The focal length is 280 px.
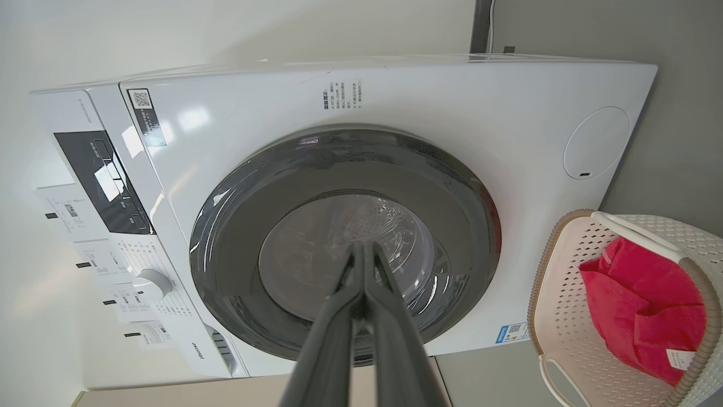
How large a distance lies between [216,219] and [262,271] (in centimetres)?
13.2

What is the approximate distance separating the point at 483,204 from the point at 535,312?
249mm

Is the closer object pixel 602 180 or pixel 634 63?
pixel 634 63

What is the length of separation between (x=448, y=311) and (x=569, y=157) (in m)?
0.333

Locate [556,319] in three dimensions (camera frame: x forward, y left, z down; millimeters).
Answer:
(500, -356, 173)

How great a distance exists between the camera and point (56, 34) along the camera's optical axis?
0.701 metres

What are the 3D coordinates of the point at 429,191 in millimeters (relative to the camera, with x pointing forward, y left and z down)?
(392, -96, -46)

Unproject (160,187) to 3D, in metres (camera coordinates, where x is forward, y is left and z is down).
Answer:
(0.400, 0.293, -0.053)

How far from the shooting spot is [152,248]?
1.487 feet

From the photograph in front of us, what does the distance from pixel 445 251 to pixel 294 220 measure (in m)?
0.255

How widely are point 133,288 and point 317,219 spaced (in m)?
0.361

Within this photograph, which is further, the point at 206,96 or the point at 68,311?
the point at 68,311

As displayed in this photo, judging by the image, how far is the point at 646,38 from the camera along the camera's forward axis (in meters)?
0.395

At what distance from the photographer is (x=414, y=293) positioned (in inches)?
20.97

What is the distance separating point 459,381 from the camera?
134.2 centimetres

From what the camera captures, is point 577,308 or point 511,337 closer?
point 577,308

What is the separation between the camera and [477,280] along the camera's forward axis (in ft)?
1.587

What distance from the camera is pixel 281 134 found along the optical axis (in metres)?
0.376

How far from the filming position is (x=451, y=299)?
51.4 cm

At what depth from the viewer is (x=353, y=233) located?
494 millimetres

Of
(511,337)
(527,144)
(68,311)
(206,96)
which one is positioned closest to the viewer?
(206,96)

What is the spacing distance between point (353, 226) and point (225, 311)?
266mm

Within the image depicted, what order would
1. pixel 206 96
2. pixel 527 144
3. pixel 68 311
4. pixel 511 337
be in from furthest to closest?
pixel 68 311, pixel 511 337, pixel 527 144, pixel 206 96
